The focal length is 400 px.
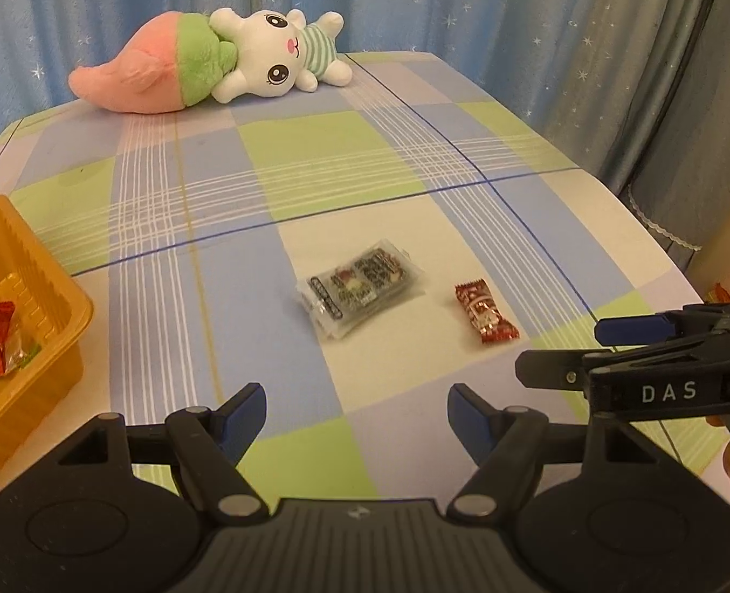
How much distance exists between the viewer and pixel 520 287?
31.1 centimetres

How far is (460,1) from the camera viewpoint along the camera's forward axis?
2.249ft

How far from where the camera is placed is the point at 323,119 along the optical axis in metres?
0.442

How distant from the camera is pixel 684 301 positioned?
1.052ft

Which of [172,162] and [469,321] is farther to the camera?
[172,162]

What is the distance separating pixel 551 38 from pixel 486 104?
17.12 inches

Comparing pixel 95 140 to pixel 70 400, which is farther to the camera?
pixel 95 140

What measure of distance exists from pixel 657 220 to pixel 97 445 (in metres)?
1.437

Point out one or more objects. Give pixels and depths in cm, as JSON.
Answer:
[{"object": "orange tray", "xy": [18, 297], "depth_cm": 25.0}]

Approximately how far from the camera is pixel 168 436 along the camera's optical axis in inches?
3.29

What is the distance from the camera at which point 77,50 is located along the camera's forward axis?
459 millimetres

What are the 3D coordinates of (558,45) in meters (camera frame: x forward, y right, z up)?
(0.730, 0.456, 0.586)

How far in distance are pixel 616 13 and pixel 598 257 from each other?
3.322 feet

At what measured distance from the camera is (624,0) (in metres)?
0.723

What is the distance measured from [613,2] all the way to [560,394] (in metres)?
1.169

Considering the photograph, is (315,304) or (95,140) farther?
(95,140)

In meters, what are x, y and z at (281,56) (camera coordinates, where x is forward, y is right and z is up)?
(0.425, -0.102, 0.295)

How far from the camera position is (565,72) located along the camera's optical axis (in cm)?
94.2
